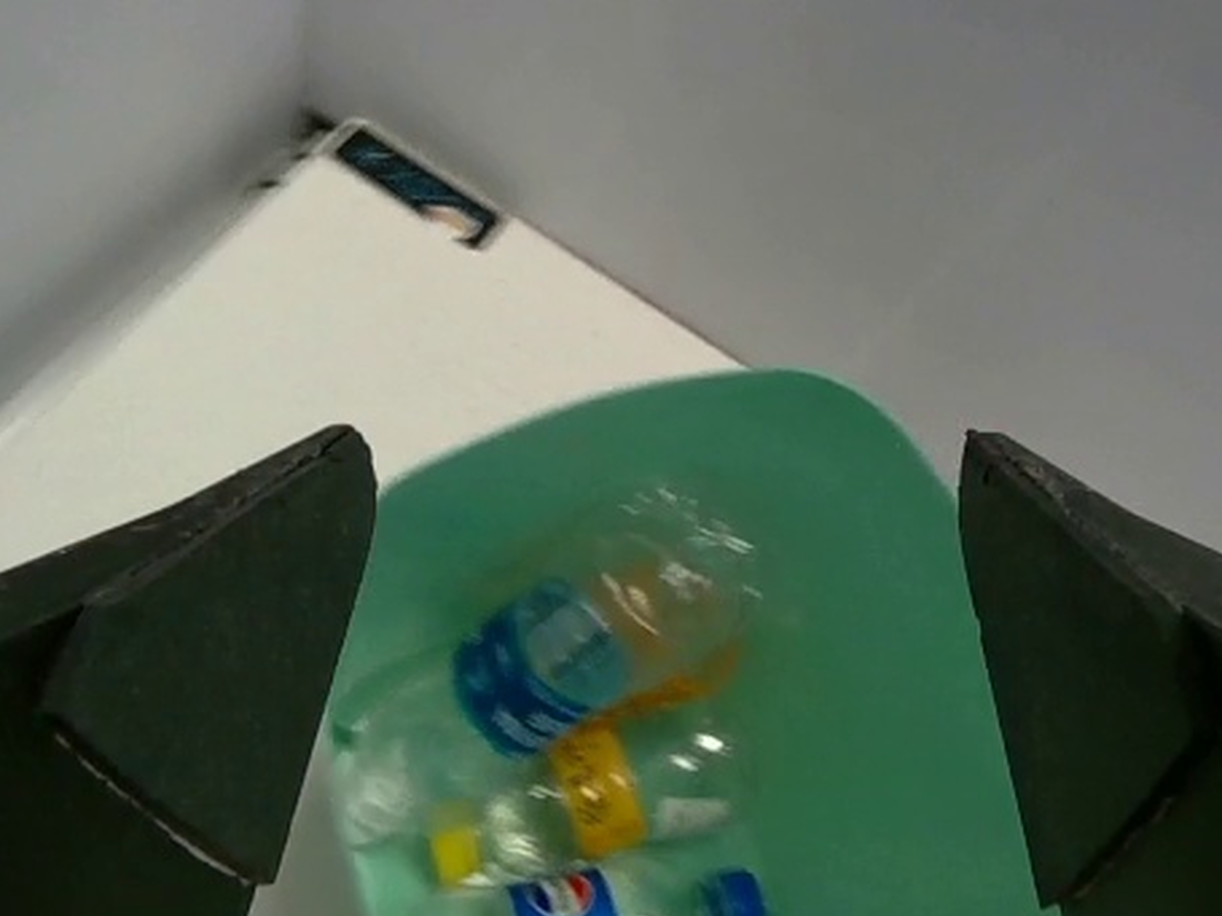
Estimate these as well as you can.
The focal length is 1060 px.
> To put the blue label at pixel (543, 662) on the opposite side of the blue cap at pixel (734, 901) in the camera's view, should it be moved right or left?
right
> Would a block dropped immediately to the image-right of the blue cap at pixel (734, 901) crowd the space between the blue cap at pixel (734, 901) and the blue label at pixel (543, 662)?
no
